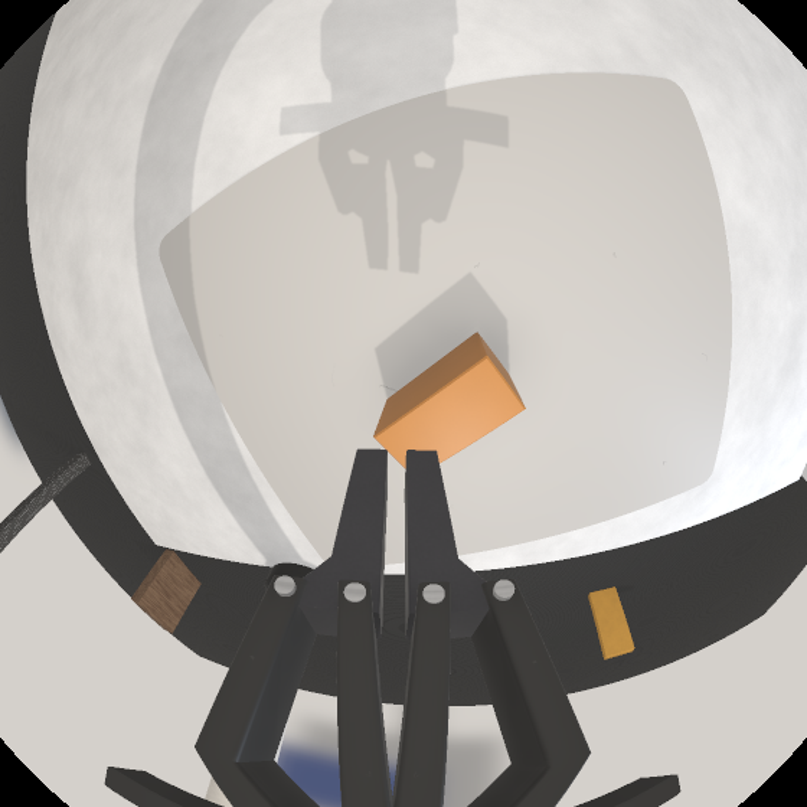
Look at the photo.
From the hand's current position, the block is to the right.
In its own frame, the gripper should go toward pixel [94, 225] by 270 mm to the left and 126 mm up.
In the end effector's own frame, reaching pixel [417, 118] takes a move of 10 mm to the right, 139 mm up and 107 mm forward.
The block has a depth from the camera of 148 mm.
Pixel [238, 414] is located 167 mm from the end effector's fingertips.
Pixel [94, 225] lies ahead of the gripper tips, along the gripper axis, by 141 mm.
